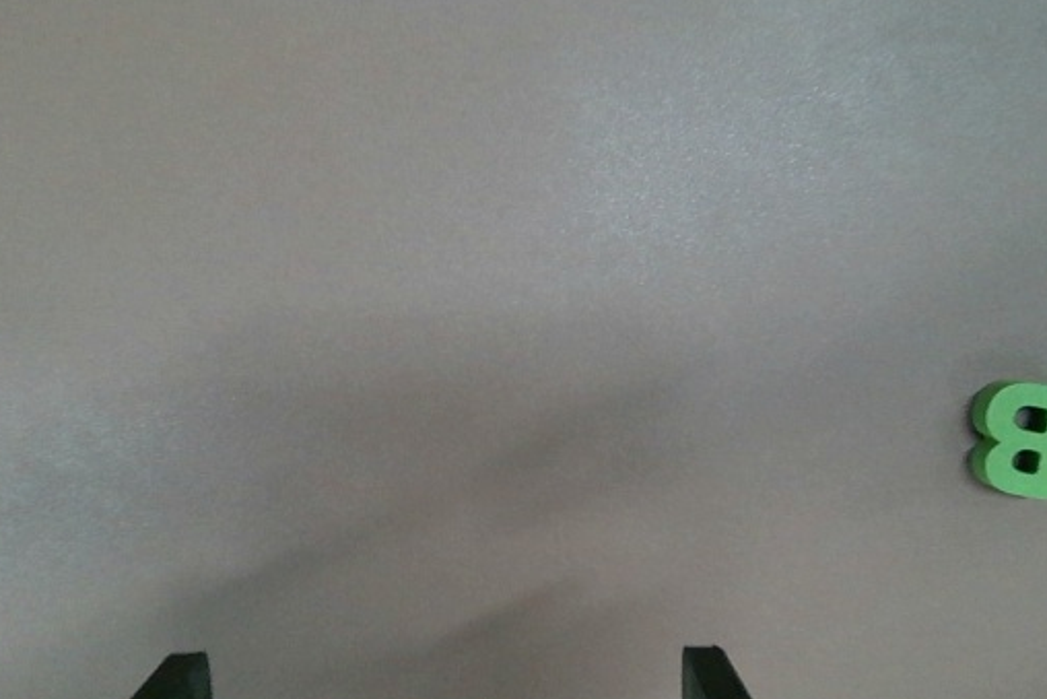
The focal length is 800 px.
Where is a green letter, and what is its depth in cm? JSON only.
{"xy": [1025, 419], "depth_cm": 22.2}
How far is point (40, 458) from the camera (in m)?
0.231
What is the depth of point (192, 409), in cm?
22.8
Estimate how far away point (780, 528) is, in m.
0.227
